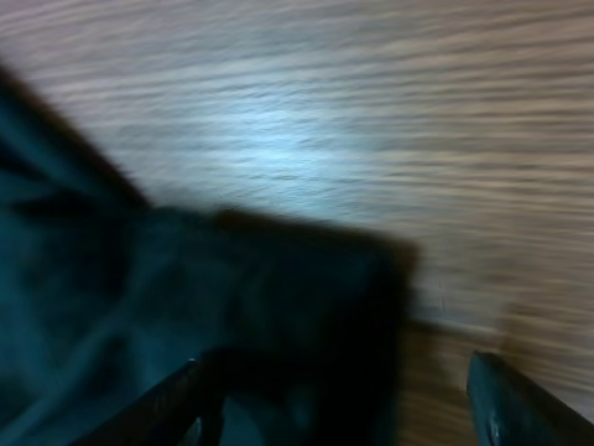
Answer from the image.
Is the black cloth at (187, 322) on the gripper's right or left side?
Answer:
Left.
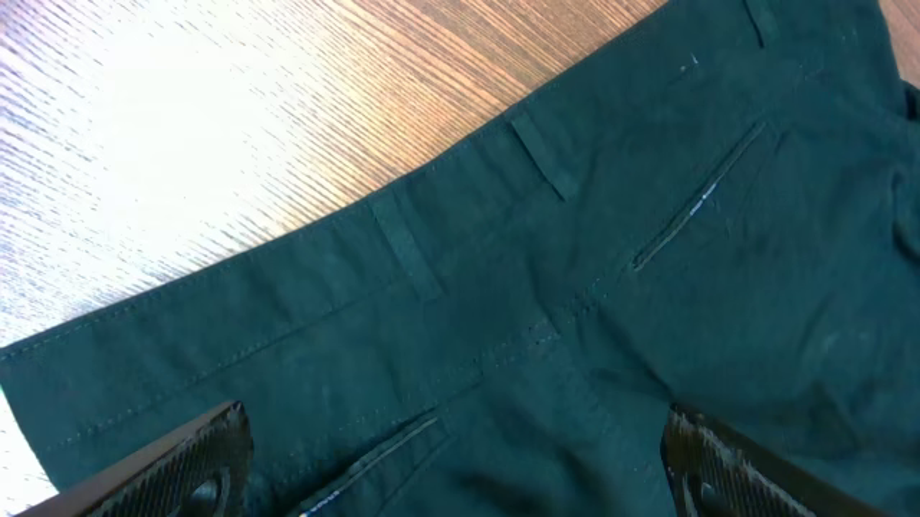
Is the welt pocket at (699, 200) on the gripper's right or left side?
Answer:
Right.
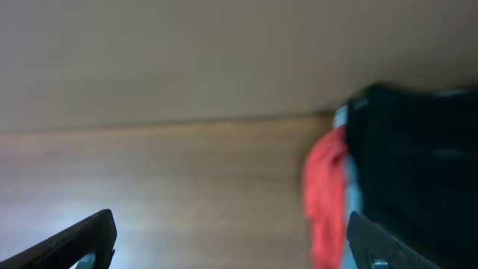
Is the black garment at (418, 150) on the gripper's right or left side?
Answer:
Right.
